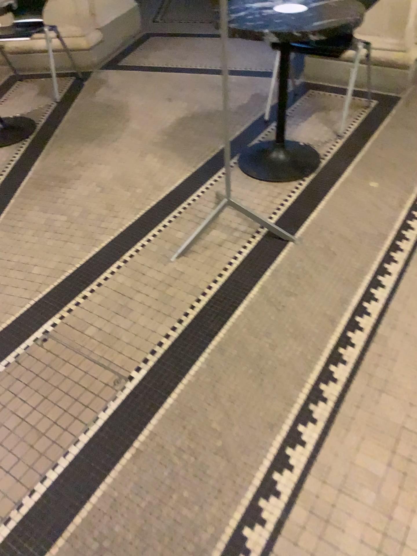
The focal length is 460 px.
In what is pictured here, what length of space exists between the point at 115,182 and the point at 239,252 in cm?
87

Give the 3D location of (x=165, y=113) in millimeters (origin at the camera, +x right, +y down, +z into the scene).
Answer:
(-281, -1054, 3041)

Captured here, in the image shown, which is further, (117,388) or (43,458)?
(117,388)

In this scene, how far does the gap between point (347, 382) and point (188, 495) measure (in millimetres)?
588

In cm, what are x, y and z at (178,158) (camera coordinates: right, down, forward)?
(-16, -63, 256)

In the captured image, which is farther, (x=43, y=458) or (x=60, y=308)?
(x=60, y=308)

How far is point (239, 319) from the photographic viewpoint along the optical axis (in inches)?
64.9

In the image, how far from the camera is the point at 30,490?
1.23 m

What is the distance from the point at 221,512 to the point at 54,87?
337 centimetres

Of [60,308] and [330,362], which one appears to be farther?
[60,308]

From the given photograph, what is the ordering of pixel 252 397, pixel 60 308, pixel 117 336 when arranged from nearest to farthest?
pixel 252 397 → pixel 117 336 → pixel 60 308

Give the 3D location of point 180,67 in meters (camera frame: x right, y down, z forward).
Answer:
(-0.22, -1.64, 3.69)

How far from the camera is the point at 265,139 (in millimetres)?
2658

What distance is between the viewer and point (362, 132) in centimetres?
267

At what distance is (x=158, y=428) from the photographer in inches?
53.1

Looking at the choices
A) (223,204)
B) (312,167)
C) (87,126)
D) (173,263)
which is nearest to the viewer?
(173,263)

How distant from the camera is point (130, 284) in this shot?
71.7 inches

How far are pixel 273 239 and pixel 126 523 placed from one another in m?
1.22

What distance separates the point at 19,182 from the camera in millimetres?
2475

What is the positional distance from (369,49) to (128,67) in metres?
1.91

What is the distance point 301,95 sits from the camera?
308cm

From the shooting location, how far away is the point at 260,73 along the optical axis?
136 inches

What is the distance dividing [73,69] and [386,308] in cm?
321
